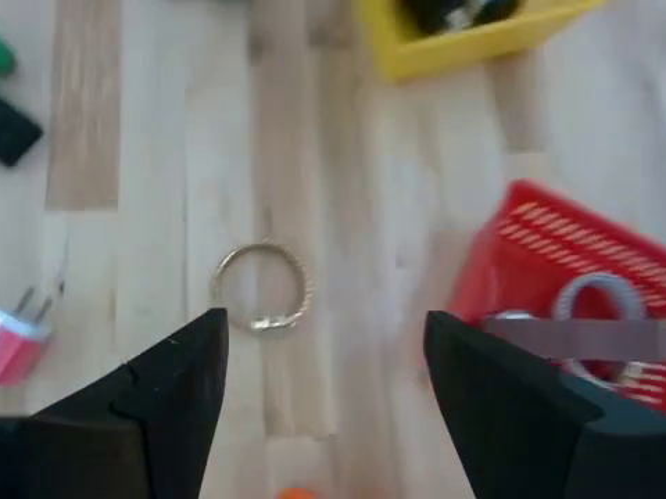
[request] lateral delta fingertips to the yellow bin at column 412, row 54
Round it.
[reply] Right 7 cm.
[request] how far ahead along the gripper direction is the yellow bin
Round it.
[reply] Approximately 21 cm.
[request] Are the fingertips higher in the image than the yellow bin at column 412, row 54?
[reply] No.
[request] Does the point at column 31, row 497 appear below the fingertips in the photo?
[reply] Yes.
